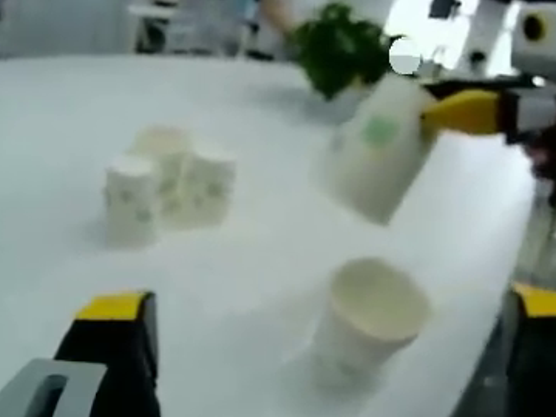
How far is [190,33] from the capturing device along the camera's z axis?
2.342m

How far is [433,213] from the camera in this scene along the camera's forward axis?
0.532 metres

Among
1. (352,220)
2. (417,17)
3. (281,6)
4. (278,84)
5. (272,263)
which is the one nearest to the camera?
(272,263)

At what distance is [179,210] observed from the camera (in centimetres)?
37.1

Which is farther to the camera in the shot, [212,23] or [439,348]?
[212,23]

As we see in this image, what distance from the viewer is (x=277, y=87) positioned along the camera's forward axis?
3.320 feet

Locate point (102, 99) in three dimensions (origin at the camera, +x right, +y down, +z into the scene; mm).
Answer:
(-387, -214, 611)

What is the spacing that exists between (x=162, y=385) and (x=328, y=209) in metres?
0.336

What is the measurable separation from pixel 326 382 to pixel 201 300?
0.132 metres

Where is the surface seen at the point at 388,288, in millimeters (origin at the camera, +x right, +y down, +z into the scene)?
(75, 58, 217)

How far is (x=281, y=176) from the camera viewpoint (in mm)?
524

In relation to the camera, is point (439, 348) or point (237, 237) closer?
point (439, 348)

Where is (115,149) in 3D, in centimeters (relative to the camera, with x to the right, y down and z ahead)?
(-25.9, -8.2, 46.8)

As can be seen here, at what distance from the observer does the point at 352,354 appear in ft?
0.695

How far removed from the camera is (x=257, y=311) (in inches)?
11.80

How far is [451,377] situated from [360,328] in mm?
163

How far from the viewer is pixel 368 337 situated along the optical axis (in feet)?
0.623

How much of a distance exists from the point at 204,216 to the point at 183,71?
2.380 ft

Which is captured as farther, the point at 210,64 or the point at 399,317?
the point at 210,64

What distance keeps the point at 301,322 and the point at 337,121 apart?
66.6cm

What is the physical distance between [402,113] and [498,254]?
1.392 feet

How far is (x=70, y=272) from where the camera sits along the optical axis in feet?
0.880

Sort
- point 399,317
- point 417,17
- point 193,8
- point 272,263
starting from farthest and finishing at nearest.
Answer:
point 417,17 → point 193,8 → point 272,263 → point 399,317
